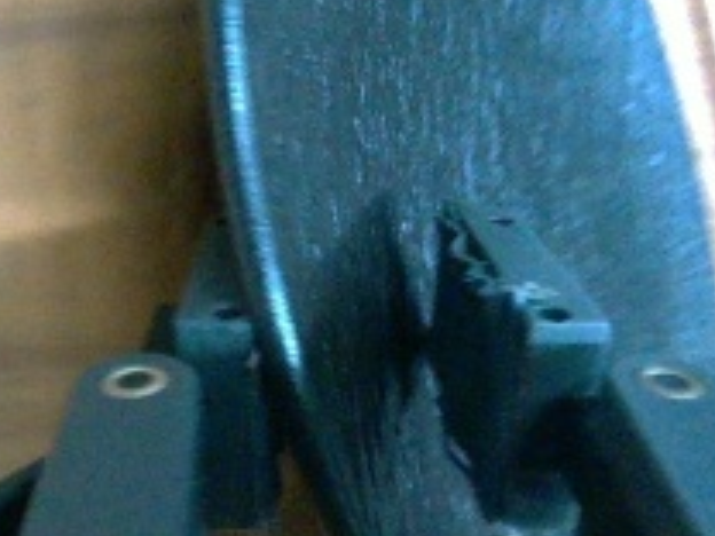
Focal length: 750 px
(1) What distance separates the surface at (651,441) from the camera in cm?
Solution: around 6.5 centimetres
(2) Need depth of the surface at (709,111) from the camera. Report lengths in cm.
Solution: around 31.5 centimetres
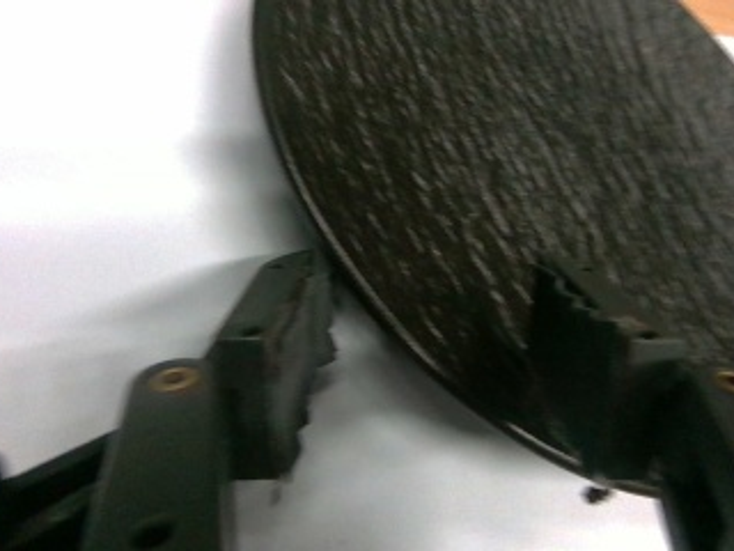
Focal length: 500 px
(3) What distance separates the surface at (537,115) from the camera in cm?
Solution: around 15.5 centimetres
(4) Need depth of the surface at (324,246) from the camera. Report lengths in cm.
Solution: around 8.5 centimetres
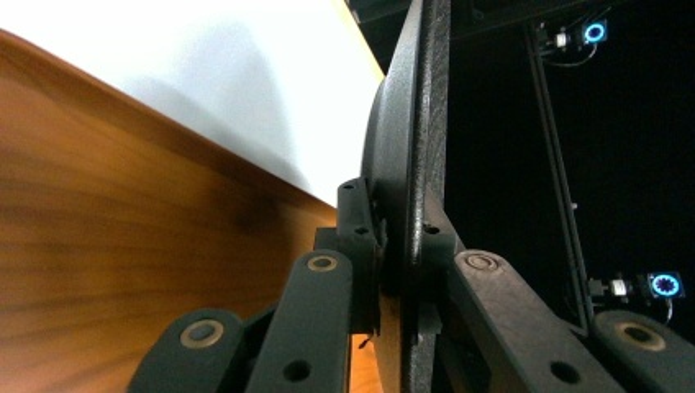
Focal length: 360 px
(5) What distance separates the surface at (533,223) from the camera in cm?
Solution: around 117.7 centimetres
(6) Need depth of the surface at (535,272) from the camera. Report lengths in cm.
Solution: around 113.6 centimetres
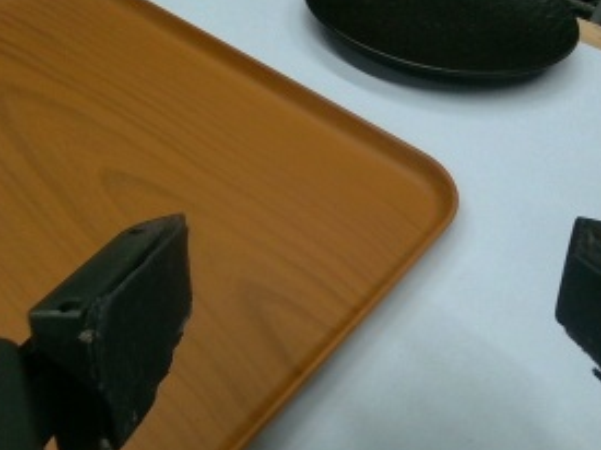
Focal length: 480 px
(7) What distance separates the surface at (422,320) from the camera in cm?
Solution: around 20.0 centimetres
(8) Need depth of the surface at (470,396) from the camera. Report lengths in cm.
Solution: around 17.9 centimetres
